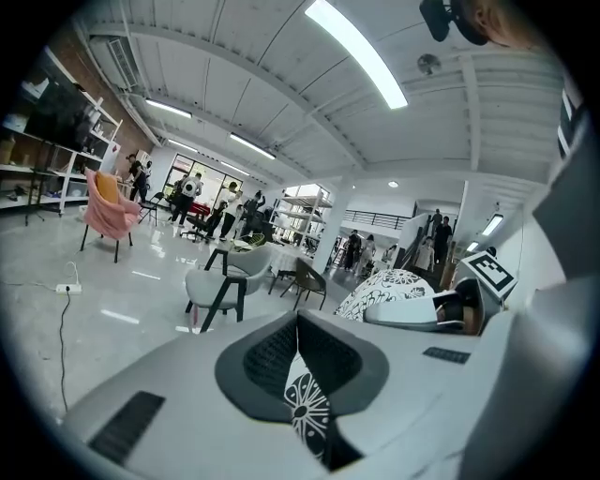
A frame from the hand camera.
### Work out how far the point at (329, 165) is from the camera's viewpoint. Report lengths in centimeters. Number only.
329

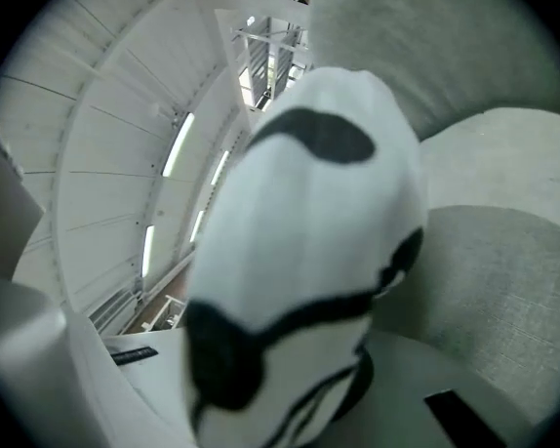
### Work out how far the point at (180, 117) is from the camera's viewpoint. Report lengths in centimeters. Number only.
209

